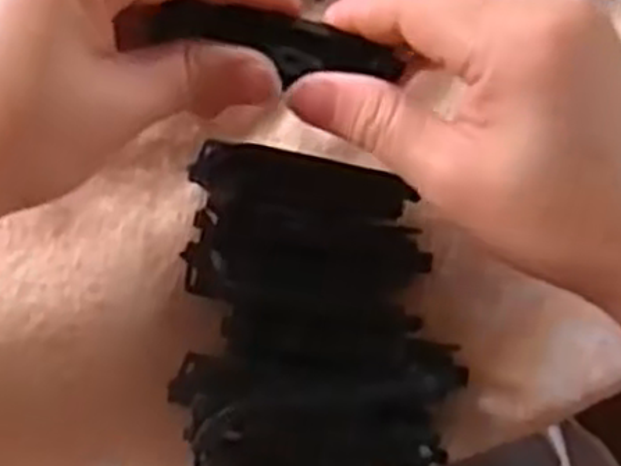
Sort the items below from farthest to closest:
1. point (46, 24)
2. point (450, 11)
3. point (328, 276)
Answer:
point (328, 276) > point (450, 11) > point (46, 24)

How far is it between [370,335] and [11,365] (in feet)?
0.37

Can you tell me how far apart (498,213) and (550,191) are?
15mm

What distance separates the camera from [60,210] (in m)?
0.32

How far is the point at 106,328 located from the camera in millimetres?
315

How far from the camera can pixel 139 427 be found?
12.07 inches

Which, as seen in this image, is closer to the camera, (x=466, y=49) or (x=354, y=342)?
(x=466, y=49)

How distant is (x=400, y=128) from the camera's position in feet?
0.89

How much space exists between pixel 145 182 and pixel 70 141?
8.2 cm

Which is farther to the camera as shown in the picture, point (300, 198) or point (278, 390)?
point (300, 198)

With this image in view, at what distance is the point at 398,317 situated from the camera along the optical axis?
314mm

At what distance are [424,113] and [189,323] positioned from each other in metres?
0.10

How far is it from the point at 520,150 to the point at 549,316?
0.09 metres

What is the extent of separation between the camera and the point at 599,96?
0.26 m

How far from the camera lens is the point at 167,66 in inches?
10.41

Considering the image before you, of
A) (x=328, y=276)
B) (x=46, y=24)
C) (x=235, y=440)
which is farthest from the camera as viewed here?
(x=328, y=276)

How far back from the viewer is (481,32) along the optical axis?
25.5cm

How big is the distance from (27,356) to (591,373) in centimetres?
17.9

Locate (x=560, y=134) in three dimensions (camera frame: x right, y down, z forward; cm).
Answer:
(6.3, -2.5, 24.9)

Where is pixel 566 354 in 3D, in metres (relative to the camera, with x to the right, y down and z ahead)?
(0.083, 0.039, 0.326)

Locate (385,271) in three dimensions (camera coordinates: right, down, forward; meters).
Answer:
(0.024, 0.012, 0.320)

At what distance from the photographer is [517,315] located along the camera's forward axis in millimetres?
326
